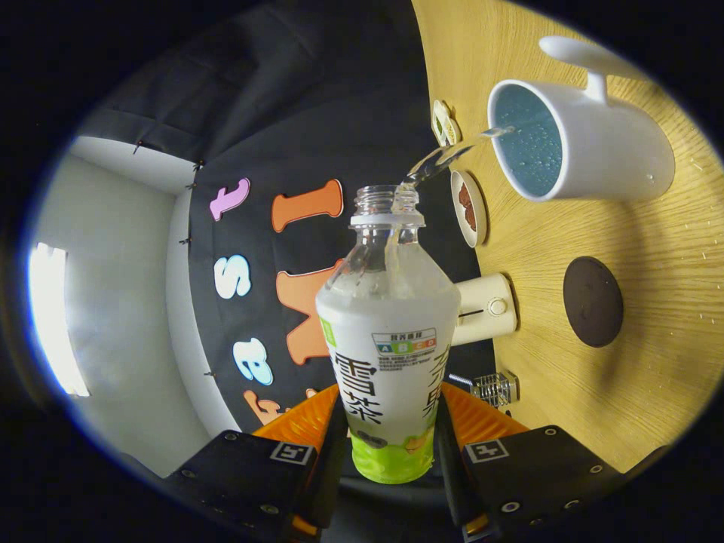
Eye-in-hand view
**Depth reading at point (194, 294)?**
The camera is 1138 mm from point (194, 294).

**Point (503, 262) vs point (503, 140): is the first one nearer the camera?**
no

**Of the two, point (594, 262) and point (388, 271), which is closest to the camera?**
I'd say point (388, 271).

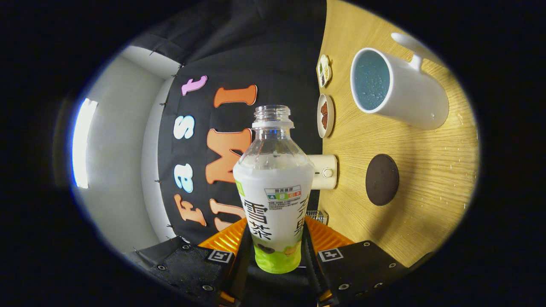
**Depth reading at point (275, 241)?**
The camera is 94 mm from point (275, 241).

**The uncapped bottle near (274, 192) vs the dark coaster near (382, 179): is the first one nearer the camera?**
yes

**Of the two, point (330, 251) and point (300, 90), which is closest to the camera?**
I'd say point (330, 251).

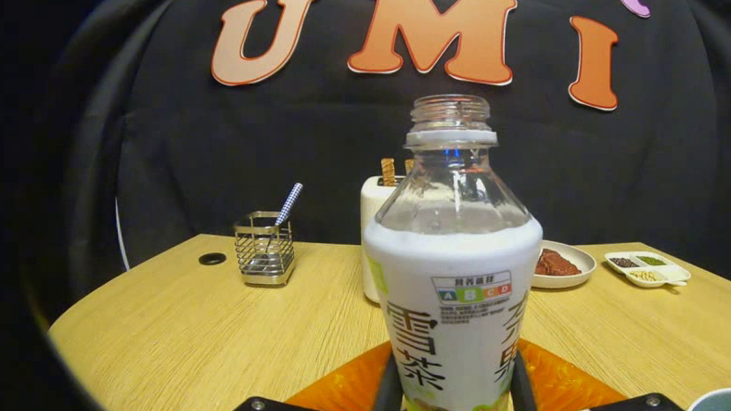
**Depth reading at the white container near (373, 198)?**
The camera is 332 mm from the white container near (373, 198).

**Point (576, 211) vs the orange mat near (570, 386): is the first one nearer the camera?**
no

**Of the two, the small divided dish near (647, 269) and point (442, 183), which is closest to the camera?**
I'd say point (442, 183).

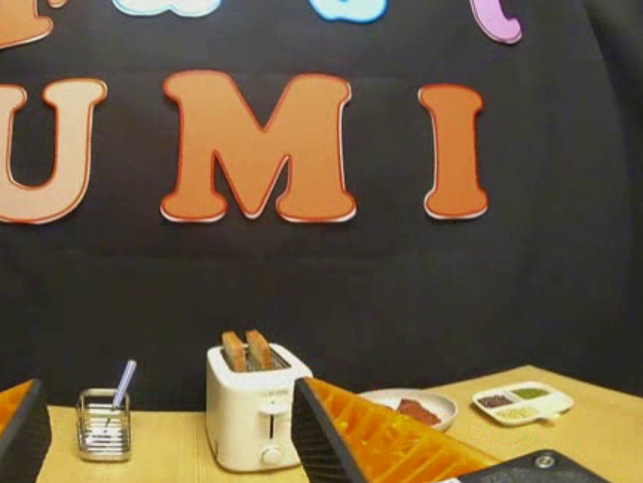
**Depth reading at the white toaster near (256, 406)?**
The camera is 554 mm from the white toaster near (256, 406).

